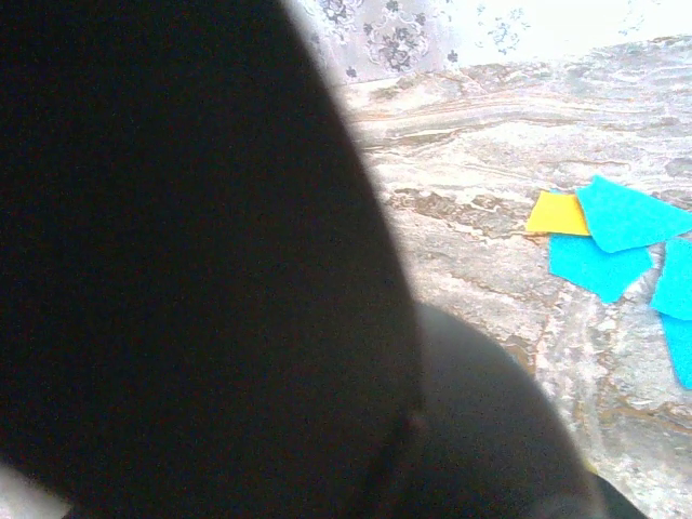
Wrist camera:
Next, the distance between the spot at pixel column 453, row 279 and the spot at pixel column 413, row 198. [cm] 9.2 cm
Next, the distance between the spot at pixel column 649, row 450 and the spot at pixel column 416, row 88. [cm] 39.2 cm
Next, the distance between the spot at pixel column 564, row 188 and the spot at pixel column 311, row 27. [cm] 31.4 cm
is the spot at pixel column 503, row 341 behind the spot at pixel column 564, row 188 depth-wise Nope
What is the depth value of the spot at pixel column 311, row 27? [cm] 45.8 cm
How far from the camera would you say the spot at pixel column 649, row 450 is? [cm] 22.5 cm
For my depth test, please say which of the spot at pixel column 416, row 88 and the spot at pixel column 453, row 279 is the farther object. The spot at pixel column 416, row 88
